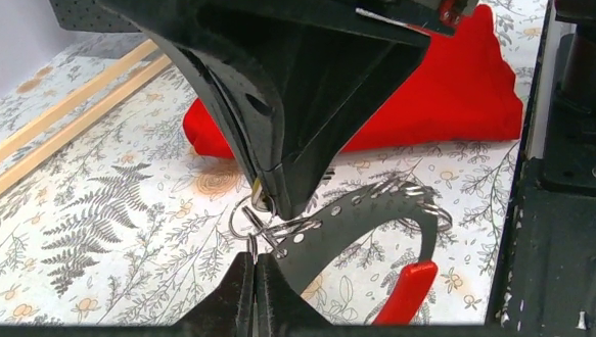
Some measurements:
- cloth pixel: (444, 84)
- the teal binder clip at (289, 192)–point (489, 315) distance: not in view
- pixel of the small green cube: small green cube not visible
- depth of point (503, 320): 253 millimetres
